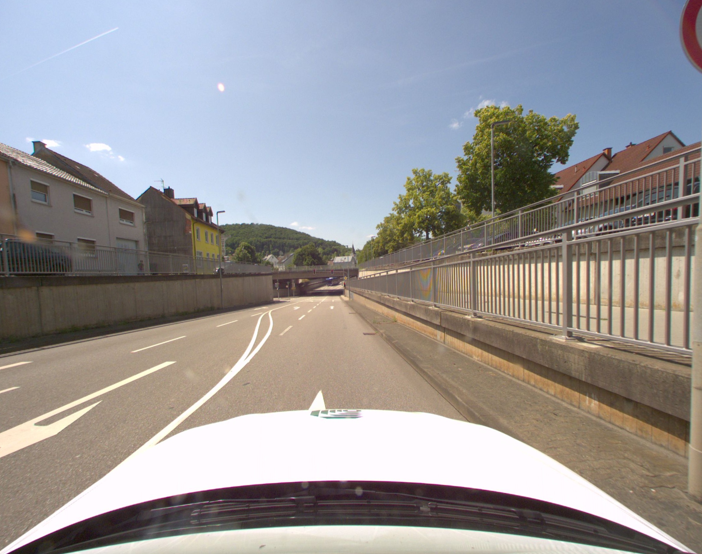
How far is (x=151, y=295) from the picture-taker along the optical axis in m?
16.4

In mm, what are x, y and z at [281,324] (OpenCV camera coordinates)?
(-3224, 2191, 14114)

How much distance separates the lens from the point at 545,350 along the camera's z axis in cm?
391

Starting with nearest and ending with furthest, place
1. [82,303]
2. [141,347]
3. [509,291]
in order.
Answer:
[509,291]
[141,347]
[82,303]

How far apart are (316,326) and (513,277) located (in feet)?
31.0

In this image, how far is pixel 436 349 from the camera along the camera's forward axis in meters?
6.99

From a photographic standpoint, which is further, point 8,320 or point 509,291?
point 8,320

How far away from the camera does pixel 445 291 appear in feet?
25.2

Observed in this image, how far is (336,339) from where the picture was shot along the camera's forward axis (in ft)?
32.3

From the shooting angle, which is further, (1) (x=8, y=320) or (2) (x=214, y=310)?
(2) (x=214, y=310)

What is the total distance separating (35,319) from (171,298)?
8.80m

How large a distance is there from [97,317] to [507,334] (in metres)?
15.1

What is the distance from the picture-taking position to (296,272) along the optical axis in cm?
7918

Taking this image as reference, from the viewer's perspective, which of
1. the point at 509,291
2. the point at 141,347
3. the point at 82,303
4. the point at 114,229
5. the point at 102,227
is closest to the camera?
the point at 509,291

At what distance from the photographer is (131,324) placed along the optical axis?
13.7 m

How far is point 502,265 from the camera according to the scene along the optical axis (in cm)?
511

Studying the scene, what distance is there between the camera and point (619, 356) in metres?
2.97

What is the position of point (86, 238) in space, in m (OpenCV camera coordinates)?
(-18.81, -2.71, 21.18)

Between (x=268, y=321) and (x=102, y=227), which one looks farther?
(x=102, y=227)

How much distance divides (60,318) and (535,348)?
14.5 metres

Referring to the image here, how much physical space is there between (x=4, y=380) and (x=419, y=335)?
360 inches

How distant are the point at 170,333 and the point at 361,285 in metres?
20.8

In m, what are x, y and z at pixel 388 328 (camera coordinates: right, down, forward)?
(1.32, 1.82, 11.13)
